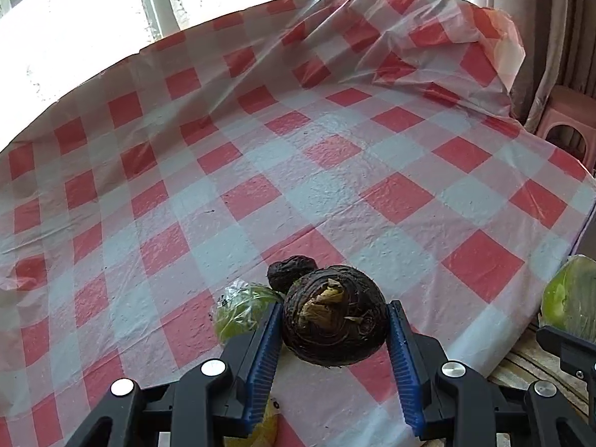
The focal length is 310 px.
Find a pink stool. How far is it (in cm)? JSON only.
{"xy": [571, 121], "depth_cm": 88.1}
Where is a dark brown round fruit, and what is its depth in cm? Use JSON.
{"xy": [334, 323], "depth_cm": 10.5}
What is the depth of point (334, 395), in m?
0.193
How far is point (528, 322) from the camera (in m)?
0.207
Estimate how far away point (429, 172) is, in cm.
32.7
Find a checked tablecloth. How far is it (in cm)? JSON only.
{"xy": [334, 181], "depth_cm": 33.5}
